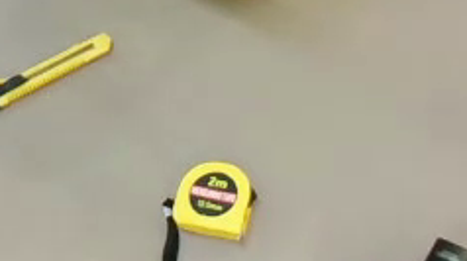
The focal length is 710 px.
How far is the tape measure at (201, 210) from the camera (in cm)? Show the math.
Real span ≈ 7.4 cm
Edges: (167, 227), (250, 187)
Span in the image = √((250 - 167)² + (227 - 187)²) = 92 px
Distance from the camera = focal length × real span / span in the image = 710 × 7.4 / 92 = 57.1 cm
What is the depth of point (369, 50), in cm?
60.7
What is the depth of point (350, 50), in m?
0.613
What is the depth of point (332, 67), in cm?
60.8
